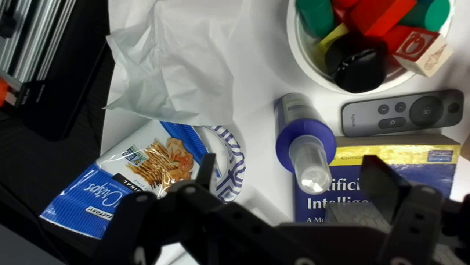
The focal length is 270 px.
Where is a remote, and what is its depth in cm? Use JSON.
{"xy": [402, 112], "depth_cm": 33.3}
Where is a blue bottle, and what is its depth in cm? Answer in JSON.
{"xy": [301, 125], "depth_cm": 22.4}
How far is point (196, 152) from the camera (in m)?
0.363
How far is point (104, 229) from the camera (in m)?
0.342
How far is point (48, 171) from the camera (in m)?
1.501
